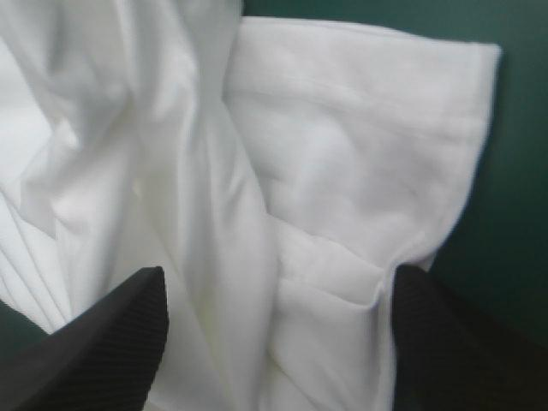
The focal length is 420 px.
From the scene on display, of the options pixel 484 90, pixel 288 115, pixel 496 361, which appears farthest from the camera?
pixel 288 115

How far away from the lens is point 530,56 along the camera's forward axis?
0.098m

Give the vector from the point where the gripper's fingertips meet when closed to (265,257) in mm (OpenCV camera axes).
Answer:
(-4, -8, 19)

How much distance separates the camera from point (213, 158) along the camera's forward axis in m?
0.147

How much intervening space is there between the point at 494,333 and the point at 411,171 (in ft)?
0.161

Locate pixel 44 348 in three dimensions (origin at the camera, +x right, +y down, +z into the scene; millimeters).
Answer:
(-42, 30, 79)

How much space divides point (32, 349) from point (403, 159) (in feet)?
0.323

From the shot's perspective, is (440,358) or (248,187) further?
(248,187)

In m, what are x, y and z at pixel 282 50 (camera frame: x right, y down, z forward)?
(0.003, -0.043, 0.136)

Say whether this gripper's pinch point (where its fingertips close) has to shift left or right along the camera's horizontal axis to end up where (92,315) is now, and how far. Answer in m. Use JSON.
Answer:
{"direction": "left", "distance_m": 0.040}

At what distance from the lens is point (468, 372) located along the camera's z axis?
8.0 cm

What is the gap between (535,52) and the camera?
97mm

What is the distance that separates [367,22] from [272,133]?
4.6cm

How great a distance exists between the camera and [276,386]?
0.485 ft

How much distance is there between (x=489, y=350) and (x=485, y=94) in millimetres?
60

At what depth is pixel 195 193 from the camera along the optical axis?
14.5cm

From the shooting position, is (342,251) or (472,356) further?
(342,251)

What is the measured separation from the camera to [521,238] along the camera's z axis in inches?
4.19

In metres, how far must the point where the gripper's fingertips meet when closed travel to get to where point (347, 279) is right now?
0.023

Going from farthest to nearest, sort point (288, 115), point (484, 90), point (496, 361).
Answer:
point (288, 115) → point (484, 90) → point (496, 361)

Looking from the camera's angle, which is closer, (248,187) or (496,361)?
(496,361)

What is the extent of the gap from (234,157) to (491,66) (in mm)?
82

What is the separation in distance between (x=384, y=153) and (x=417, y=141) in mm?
10

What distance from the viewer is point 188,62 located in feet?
0.476

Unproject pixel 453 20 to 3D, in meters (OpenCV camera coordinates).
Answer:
(0.045, -0.041, 0.106)

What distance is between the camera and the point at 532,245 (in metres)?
0.105

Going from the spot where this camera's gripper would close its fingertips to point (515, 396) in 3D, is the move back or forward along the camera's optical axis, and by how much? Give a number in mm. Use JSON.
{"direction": "back", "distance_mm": 58}
